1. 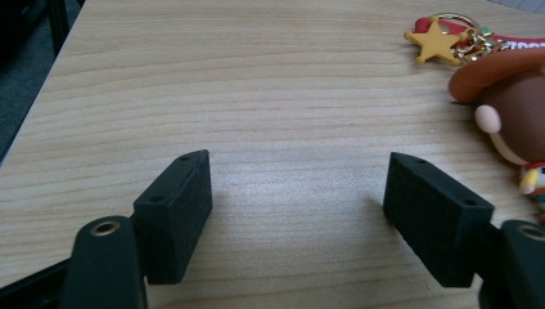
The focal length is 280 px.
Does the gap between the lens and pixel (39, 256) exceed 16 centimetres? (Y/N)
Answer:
N
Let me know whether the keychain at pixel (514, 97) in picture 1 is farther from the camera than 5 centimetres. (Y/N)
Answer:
Y
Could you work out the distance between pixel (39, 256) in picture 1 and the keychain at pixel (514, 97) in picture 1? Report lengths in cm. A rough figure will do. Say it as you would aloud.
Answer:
eighteen centimetres
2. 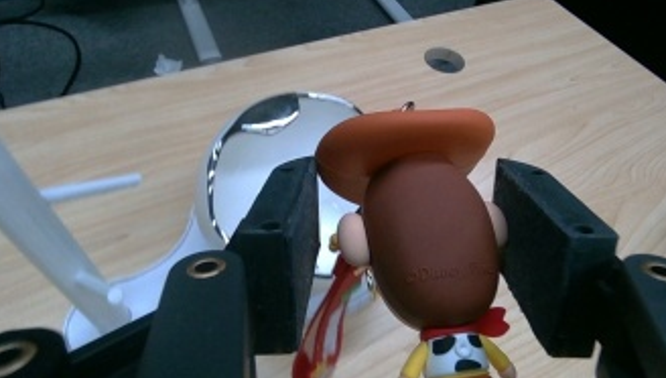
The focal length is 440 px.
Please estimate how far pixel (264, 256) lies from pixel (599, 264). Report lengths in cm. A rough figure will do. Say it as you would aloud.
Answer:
five centimetres
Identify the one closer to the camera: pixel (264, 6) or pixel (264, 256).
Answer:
pixel (264, 256)
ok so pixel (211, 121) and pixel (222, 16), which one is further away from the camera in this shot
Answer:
pixel (222, 16)
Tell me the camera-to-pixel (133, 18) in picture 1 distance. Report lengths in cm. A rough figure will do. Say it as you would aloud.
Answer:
sixteen centimetres
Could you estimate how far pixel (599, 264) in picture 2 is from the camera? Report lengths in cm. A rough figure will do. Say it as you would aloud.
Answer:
seven centimetres
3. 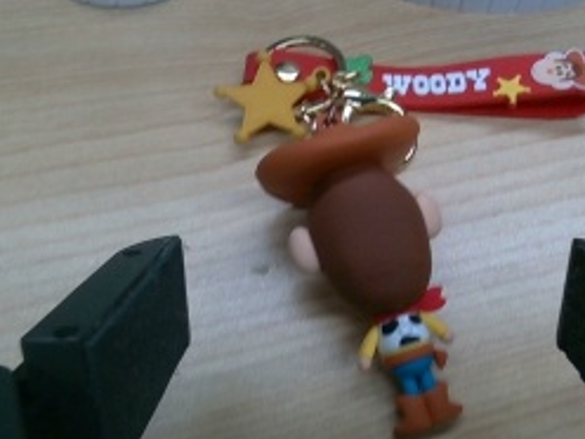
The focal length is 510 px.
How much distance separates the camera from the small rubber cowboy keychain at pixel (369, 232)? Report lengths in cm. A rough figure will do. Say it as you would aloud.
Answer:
eleven centimetres
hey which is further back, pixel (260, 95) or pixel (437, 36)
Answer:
pixel (437, 36)
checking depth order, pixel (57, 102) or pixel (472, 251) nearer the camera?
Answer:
pixel (472, 251)
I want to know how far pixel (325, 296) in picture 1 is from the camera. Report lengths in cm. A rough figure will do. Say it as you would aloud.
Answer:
nine centimetres
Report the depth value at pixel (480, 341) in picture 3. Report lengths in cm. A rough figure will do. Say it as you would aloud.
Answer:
twelve centimetres
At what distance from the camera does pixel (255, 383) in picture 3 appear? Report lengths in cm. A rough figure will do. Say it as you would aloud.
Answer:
twelve centimetres
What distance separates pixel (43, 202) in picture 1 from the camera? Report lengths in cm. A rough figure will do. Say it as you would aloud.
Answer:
eleven centimetres
